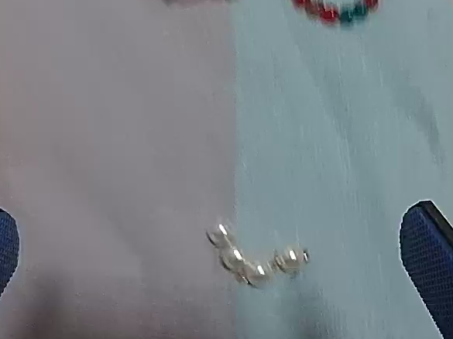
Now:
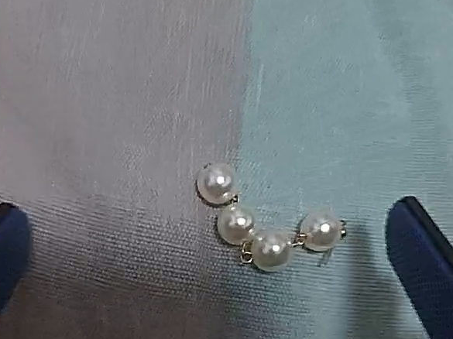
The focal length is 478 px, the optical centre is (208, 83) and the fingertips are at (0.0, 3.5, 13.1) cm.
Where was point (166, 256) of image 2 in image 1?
[190, 282]
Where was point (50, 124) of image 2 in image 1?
[106, 200]
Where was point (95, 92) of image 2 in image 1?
[135, 176]
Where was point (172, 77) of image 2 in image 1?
[185, 161]
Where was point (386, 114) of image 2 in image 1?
[336, 173]
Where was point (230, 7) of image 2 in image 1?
[220, 107]
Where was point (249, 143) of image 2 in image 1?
[240, 201]
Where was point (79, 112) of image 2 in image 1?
[125, 190]
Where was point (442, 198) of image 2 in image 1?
[379, 231]
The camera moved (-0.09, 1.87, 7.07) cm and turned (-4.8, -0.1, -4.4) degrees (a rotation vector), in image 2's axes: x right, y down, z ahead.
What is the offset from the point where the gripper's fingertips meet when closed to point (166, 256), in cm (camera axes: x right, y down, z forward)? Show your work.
In image 1: (190, 282)
Lens distortion: too large to triangulate
Depth ~ 12.5 cm
Right of the camera ~ -1.1 cm
Down from the camera ~ 4.8 cm
From the fingertips = (right, down, depth) - fingertips = (-1.1, 4.8, 12.5) - (0.0, 3.5, 13.1) = (-1.1, 1.3, -0.6) cm
Would closing now pinch that exact spot? maybe
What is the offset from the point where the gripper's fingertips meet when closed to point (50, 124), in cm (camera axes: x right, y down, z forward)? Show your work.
In image 1: (106, 200)
Lens distortion: small
With the camera's turn undone = (106, 200) rotated by (4.8, 0.1, 4.4) degrees = (101, 150)
Shift in x = 101 - 50 = 51 px
Pixels from centre = 101 - 208 = -107 px
Depth = (focal length * move right - pixels from centre * move ahead) / shift = (478 * (-0.09) - (-107) * 7.07) / 51 = (-43.02 - (-756.49)) / 51 = 713.47 / 51 = 14.0 cm
Right of the camera ~ -4.8 cm
Down from the camera ~ 1.3 cm
From the fingertips = (right, down, depth) - fingertips = (-4.8, 1.3, 14.0) - (0.0, 3.5, 13.1) = (-4.8, -2.2, 0.9) cm
Would closing now pinch that exact spot? no
